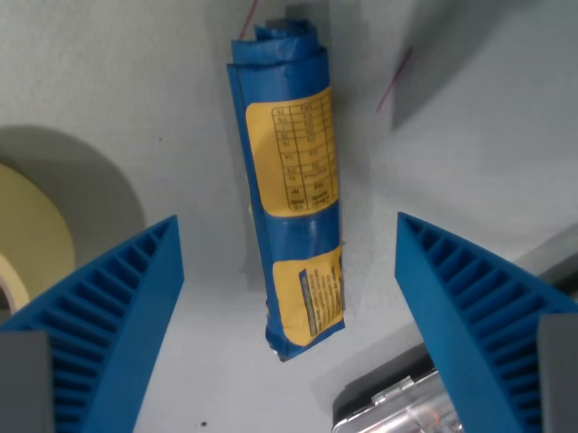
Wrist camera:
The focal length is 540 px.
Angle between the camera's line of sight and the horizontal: 63 degrees
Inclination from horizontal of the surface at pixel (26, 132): 0 degrees
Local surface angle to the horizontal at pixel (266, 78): 22 degrees
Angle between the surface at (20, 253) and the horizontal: 89 degrees
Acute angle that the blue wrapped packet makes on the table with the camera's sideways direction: 84 degrees
